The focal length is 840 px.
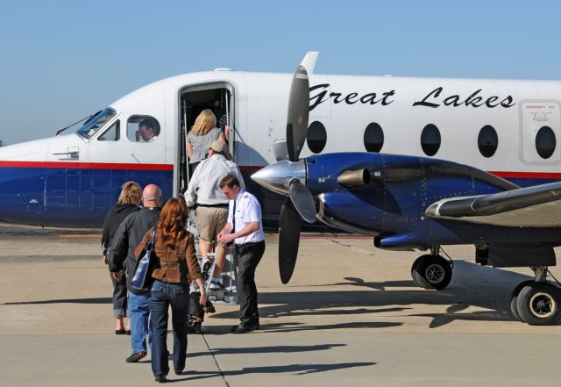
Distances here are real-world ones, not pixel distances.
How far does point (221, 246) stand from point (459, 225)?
3213 mm

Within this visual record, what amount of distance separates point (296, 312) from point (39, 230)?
17.8 m

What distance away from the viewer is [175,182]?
523 inches

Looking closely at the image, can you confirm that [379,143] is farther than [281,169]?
Yes

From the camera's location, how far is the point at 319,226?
13.4 metres

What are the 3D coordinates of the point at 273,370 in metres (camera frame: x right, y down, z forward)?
(-0.06, 1.70, 8.01)

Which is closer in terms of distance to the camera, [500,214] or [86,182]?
[500,214]

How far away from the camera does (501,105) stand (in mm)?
14008

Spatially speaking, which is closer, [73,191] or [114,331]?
[114,331]

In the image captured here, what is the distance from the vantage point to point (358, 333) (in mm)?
10086

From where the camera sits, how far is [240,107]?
13.3 m

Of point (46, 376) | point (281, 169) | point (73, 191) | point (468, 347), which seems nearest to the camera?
point (46, 376)

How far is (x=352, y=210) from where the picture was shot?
11.1 m

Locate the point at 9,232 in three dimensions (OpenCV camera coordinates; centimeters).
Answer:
(-871, 124, 2681)

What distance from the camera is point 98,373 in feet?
25.3

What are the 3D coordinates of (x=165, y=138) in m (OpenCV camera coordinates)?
(-1.85, -0.89, 13.41)

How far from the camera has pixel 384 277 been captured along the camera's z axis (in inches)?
625

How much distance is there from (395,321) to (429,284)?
3.39m

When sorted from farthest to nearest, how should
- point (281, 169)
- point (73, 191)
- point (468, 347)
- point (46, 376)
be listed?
point (73, 191) → point (281, 169) → point (468, 347) → point (46, 376)

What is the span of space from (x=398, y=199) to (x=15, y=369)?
5.49 m

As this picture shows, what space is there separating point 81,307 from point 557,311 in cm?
651

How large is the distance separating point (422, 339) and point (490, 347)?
797 mm

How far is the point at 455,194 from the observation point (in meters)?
11.4
